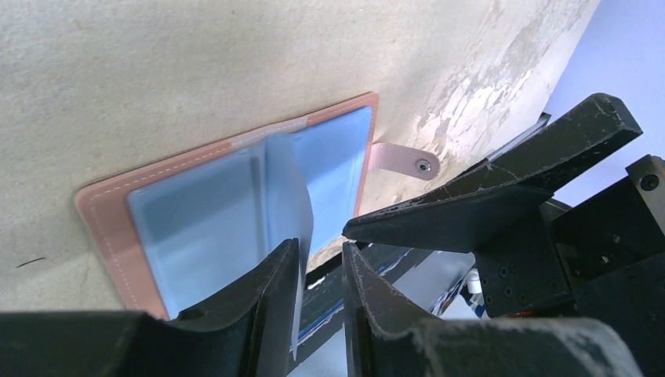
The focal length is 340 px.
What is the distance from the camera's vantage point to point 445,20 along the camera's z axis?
223 mm

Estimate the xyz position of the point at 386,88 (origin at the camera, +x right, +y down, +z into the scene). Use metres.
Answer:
(0.031, -0.065, 0.213)

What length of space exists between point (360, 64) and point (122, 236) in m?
0.14

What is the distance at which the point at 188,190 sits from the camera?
0.14 metres

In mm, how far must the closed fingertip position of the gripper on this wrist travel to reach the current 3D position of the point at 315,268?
128

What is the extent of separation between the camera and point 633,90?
0.53 metres

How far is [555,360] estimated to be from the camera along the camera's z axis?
3.0 centimetres

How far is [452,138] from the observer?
34.3cm

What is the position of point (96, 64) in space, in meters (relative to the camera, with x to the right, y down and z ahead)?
(-0.071, -0.038, 0.099)

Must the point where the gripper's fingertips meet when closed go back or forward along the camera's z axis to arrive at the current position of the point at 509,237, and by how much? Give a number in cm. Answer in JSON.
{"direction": "forward", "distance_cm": 2.2}

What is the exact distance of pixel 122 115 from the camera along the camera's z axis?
4.36 inches

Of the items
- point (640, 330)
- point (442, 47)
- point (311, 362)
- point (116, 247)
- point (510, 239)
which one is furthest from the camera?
point (311, 362)

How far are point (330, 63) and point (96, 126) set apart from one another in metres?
0.10

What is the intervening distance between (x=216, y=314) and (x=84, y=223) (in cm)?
8.3

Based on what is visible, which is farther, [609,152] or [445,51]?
[445,51]

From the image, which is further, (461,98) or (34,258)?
(461,98)

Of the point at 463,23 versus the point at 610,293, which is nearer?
the point at 610,293

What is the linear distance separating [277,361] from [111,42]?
10.2 centimetres

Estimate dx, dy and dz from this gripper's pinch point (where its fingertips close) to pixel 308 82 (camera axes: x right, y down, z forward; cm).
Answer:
(-0.6, -7.7, 1.5)

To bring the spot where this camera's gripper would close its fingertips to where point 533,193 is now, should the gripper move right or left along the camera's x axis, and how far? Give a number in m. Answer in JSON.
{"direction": "right", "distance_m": 0.091}

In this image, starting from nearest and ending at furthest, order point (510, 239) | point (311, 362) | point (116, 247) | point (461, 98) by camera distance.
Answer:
point (116, 247)
point (510, 239)
point (461, 98)
point (311, 362)

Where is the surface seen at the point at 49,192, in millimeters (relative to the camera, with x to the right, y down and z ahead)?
(-92, 0, 107)

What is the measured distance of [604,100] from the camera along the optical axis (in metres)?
0.12

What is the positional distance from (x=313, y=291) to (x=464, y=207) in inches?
6.67

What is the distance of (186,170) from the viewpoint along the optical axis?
137mm

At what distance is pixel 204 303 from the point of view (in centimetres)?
8.0

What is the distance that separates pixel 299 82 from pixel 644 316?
15.7cm
